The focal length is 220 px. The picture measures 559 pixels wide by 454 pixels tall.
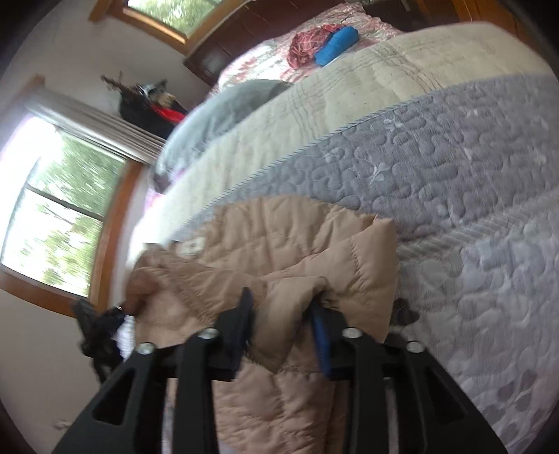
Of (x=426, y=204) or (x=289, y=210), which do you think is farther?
(x=289, y=210)

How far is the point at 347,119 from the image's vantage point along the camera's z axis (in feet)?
0.741

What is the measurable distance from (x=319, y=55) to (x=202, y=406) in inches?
52.41

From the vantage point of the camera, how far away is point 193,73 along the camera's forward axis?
1.765 m

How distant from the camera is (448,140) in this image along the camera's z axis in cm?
13.6

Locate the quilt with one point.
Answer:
(472, 168)

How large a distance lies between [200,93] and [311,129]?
100.61 inches

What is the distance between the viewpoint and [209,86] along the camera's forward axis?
1942mm

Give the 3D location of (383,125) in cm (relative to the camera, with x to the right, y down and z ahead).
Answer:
(11.3, -12.1, 18.8)

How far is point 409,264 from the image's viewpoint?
0.472 ft

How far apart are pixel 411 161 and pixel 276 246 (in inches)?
6.12

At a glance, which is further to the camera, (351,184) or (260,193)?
(260,193)

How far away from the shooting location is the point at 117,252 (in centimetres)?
133.1

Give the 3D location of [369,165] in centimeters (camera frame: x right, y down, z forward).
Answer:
(8.9, -7.2, 19.0)

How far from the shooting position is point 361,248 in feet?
0.448

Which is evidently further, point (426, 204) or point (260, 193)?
point (260, 193)

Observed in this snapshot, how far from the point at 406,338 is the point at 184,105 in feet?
9.708

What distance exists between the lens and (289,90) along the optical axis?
341 mm
